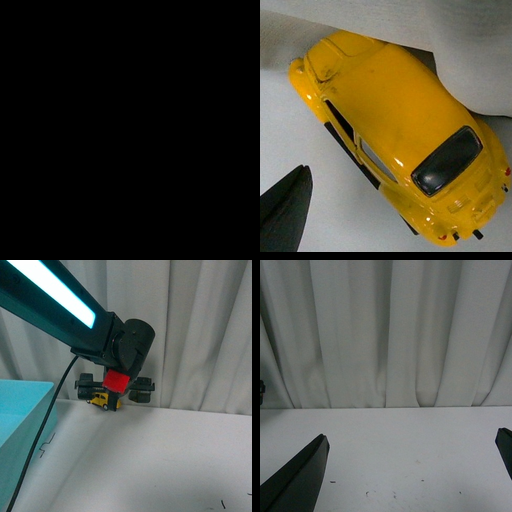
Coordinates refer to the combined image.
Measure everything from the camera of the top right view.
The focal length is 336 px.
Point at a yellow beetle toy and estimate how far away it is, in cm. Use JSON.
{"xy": [397, 143], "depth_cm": 10.4}
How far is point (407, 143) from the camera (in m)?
0.104
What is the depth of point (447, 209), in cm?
10.8
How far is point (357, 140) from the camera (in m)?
0.112
